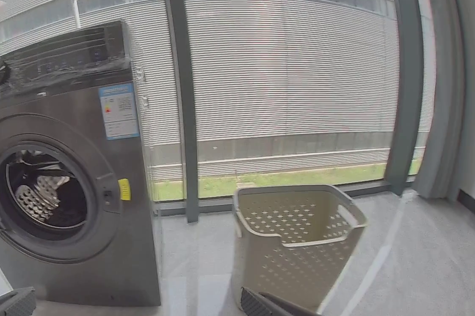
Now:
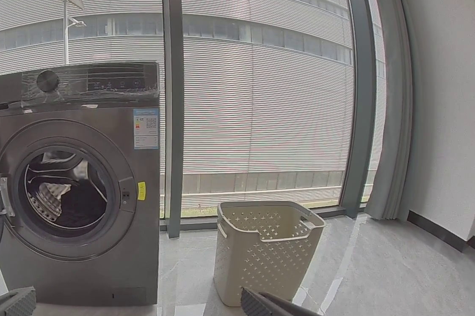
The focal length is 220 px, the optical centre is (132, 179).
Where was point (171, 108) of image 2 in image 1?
[179, 75]
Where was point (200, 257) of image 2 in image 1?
[221, 246]
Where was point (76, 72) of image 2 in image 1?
[25, 55]
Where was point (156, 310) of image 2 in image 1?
[162, 310]
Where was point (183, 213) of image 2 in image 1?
[204, 192]
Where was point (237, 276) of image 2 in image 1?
[253, 281]
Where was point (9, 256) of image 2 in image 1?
[4, 258]
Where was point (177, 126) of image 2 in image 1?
[187, 95]
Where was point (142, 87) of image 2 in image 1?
[105, 59]
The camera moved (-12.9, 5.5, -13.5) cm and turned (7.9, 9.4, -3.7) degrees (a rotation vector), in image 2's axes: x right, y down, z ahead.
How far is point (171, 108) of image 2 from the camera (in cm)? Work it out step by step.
Same point in image 1: (179, 75)
Lens distortion: too large to triangulate
Estimated depth ≈ 106.0 cm
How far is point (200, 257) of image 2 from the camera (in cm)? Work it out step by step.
Same point in image 1: (221, 246)
Lens distortion: too large to triangulate
Estimated depth ≈ 105.8 cm
